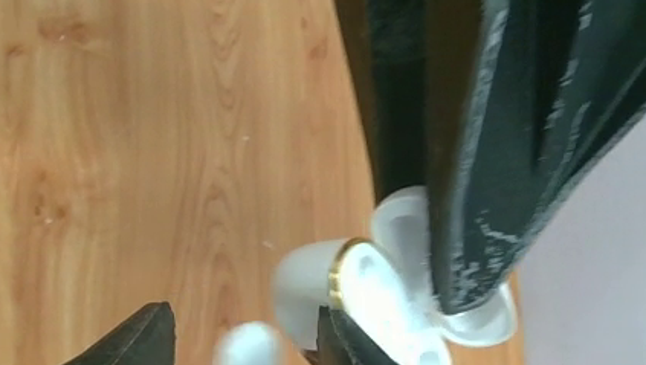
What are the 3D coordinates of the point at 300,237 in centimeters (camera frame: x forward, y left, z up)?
(41.4, 1.5, -3.5)

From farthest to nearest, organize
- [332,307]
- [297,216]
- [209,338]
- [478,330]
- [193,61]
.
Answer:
[297,216] > [193,61] > [209,338] > [478,330] > [332,307]

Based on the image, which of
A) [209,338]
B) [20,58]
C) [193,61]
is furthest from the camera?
[193,61]

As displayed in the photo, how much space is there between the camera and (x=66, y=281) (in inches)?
11.75

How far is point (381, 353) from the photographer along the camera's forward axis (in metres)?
0.110

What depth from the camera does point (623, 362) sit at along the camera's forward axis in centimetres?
52.9

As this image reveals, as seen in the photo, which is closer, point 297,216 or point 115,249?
point 115,249

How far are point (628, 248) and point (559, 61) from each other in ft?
1.491

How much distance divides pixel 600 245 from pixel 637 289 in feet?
0.149

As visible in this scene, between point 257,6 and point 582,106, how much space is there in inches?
12.15

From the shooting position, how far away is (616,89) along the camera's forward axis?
0.150 m

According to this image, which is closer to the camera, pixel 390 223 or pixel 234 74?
pixel 390 223

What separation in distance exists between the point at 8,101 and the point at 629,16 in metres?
0.258

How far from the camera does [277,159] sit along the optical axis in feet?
1.351

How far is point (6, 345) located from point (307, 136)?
23.0cm

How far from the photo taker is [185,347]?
33.9cm

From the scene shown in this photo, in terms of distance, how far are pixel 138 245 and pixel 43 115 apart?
3.08 inches

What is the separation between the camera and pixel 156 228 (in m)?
0.340

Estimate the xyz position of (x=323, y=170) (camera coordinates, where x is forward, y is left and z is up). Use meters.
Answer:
(0.441, 0.001, 0.007)

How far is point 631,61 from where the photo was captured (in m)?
0.149

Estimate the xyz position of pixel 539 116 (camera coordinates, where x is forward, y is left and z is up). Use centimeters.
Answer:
(14.3, -4.5, 1.3)

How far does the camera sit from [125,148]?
0.336m

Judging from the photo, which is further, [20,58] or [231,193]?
[231,193]
